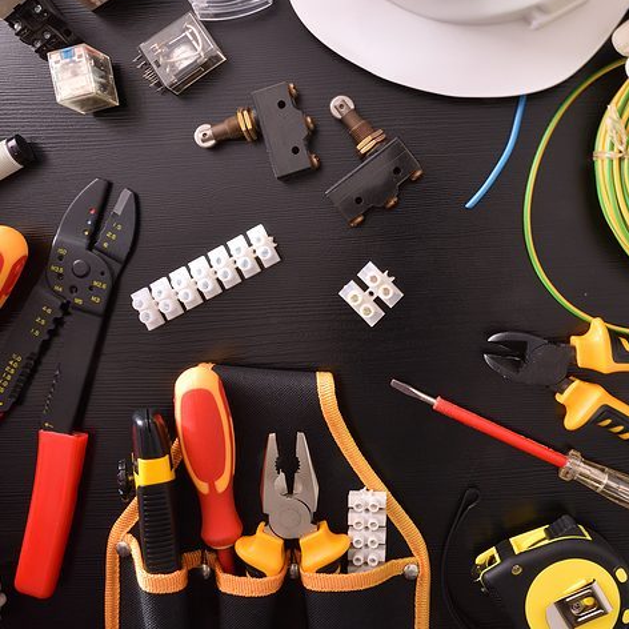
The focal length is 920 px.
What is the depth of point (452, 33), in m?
0.473
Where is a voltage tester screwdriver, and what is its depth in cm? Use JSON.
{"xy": [581, 471], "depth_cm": 49.3}
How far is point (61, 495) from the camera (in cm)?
49.8
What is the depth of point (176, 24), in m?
0.497
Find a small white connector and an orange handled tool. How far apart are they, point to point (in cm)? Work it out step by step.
Small white connector: at (205, 277), depth ≈ 49.8 cm
Orange handled tool: at (209, 455), depth ≈ 48.2 cm
Difference in the image plane ≈ 9.2 cm
Depth difference = 49.8 - 48.2 = 1.6 cm
Straight-line distance = √(difference in the image plane² + depth difference²) = √(9.2² + 1.6²) = 9.3 cm
